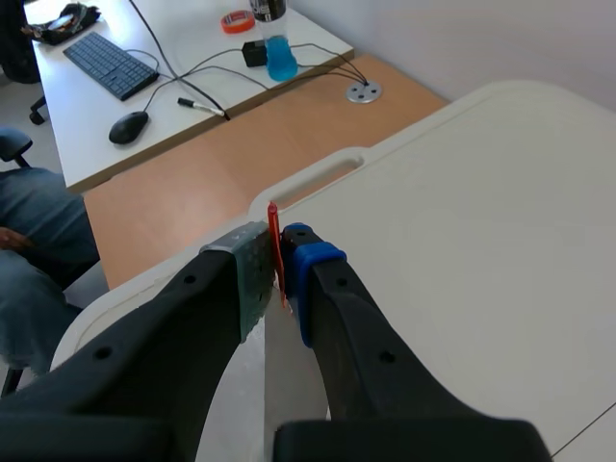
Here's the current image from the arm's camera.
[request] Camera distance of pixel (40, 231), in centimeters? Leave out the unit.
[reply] 102.4
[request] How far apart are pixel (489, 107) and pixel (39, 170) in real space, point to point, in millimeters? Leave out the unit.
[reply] 1167
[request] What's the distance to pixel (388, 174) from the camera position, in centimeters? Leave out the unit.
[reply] 35.5
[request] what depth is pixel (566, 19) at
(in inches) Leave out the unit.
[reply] 18.4
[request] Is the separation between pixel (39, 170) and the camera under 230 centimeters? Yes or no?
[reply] yes
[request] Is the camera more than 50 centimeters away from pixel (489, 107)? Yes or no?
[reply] no
